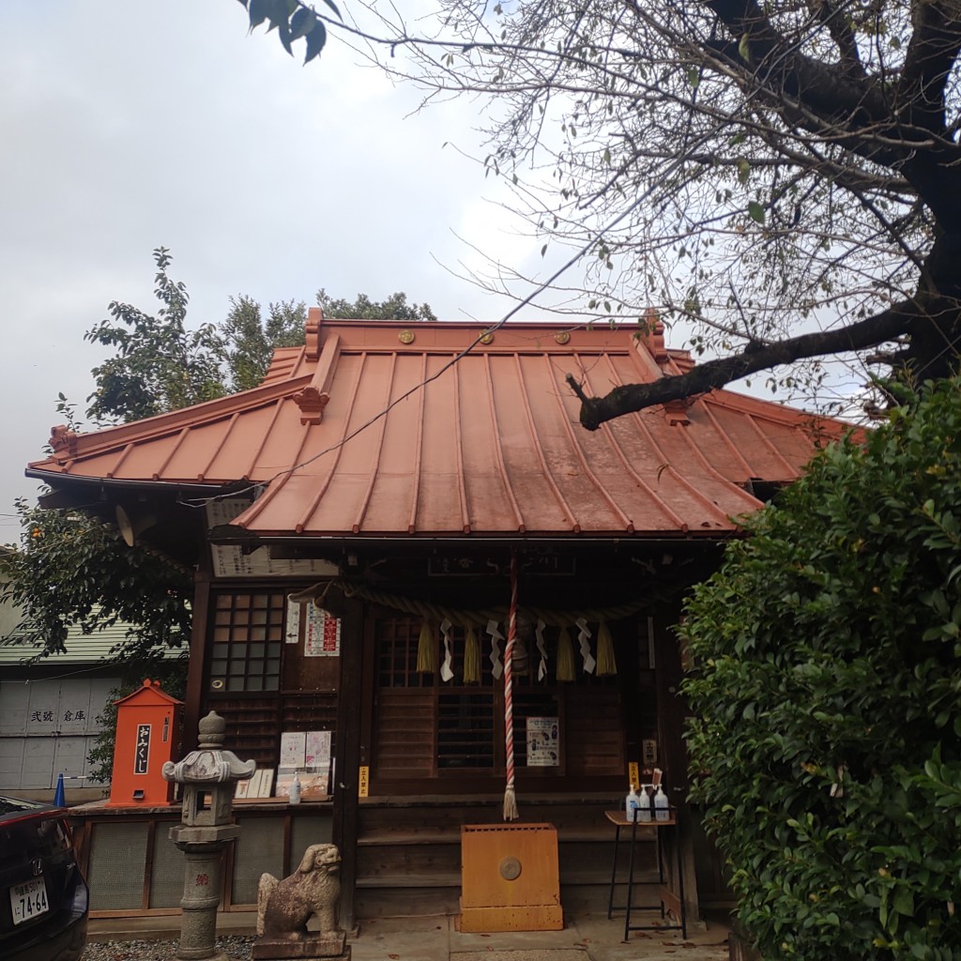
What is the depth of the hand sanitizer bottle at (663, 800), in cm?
691.0
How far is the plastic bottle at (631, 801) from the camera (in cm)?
685.2
